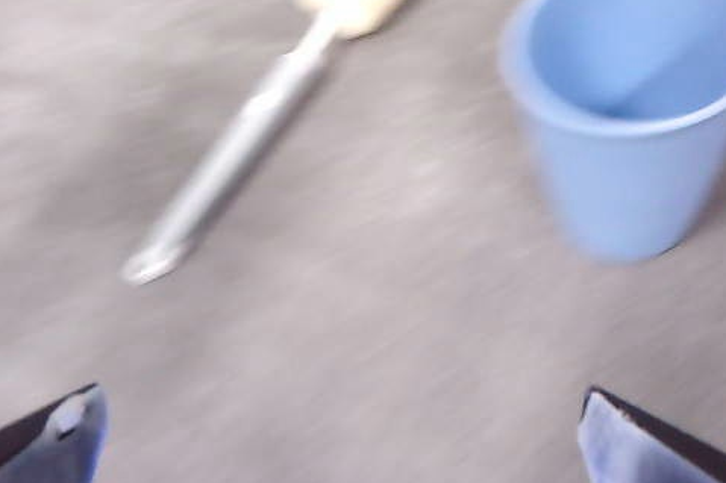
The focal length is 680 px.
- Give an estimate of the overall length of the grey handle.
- Around 7 in
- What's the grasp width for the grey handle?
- Around 1 in
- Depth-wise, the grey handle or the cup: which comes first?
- The cup
